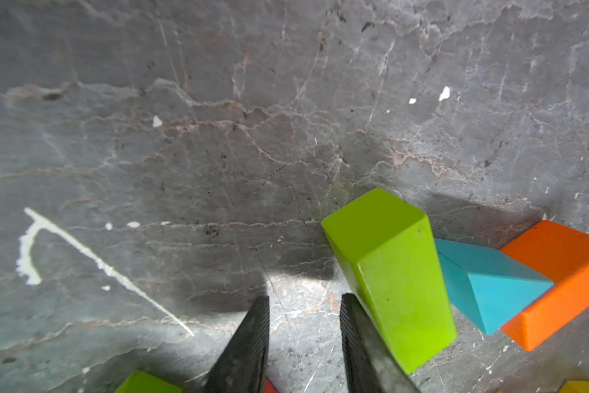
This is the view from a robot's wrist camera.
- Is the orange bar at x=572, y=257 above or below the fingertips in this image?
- The orange bar at x=572, y=257 appears above the fingertips in the image.
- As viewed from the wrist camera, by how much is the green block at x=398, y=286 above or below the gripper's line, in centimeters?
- Approximately 2.8 cm up.
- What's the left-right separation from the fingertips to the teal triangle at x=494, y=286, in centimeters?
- Probably 7.4 cm right.
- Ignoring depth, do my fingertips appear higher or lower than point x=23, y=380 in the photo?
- In the photo, the fingertips appear higher than point x=23, y=380.
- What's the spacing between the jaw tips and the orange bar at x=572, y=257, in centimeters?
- 12.8 cm away.
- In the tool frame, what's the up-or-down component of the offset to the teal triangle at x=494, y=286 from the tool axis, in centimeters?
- Jog 1.5 cm up.
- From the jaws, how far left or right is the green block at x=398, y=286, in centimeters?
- 3.0 cm right, more or less.
